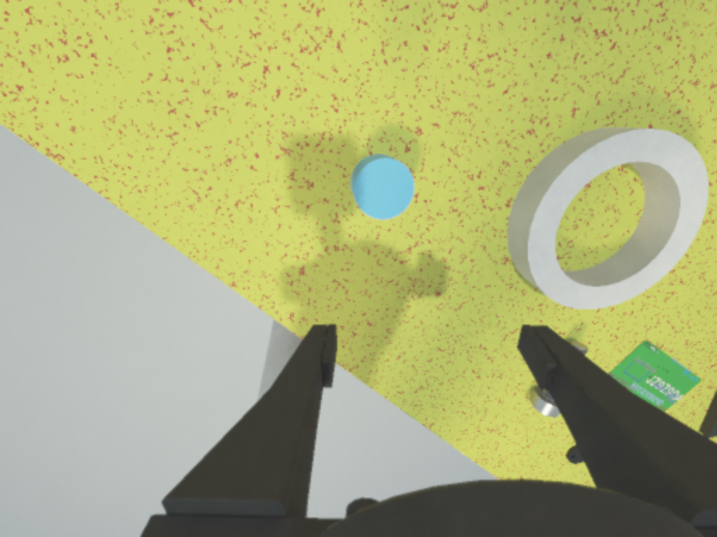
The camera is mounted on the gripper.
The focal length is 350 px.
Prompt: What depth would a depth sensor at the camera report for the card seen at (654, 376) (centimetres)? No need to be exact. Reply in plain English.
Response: The card seen at (654, 376) has a depth from the camera of 29 cm.

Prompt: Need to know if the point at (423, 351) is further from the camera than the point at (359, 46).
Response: Yep

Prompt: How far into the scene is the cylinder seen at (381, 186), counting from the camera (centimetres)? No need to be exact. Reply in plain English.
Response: The distance from the camera to the cylinder seen at (381, 186) is 18 cm.

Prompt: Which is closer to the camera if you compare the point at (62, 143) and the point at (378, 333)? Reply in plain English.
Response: Of the point at (62, 143) and the point at (378, 333), nearest the camera position is the point at (62, 143).

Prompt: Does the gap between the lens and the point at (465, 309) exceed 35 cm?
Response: Nope

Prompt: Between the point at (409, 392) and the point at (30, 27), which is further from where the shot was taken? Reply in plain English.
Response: Comparing the point at (30, 27) with the point at (409, 392), the object at greater depth is the point at (409, 392).

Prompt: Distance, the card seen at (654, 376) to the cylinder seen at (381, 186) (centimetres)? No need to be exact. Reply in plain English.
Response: The cylinder seen at (381, 186) lies at a distance from the card seen at (654, 376) of about 29 cm.

